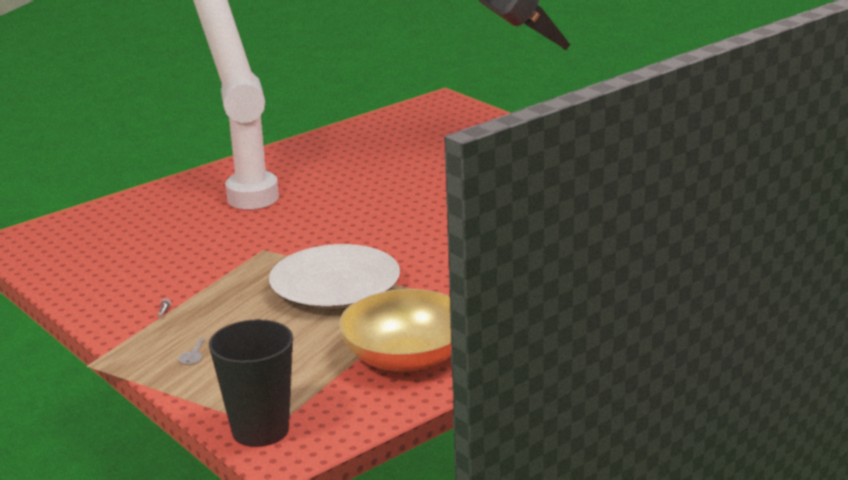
closest to cam between the plate at x=334, y=275 and the cup at x=255, y=381?
Answer: The cup
For this photo, is the surface at x=310, y=283 or the surface at x=496, y=350 closer to the camera?
Answer: The surface at x=496, y=350
From this vantage point, how far off is the bowl at x=399, y=329?
Answer: 1.67 m
Which of the surface at x=273, y=376 and the surface at x=255, y=307 is at the front, depth-wise?
Answer: The surface at x=273, y=376
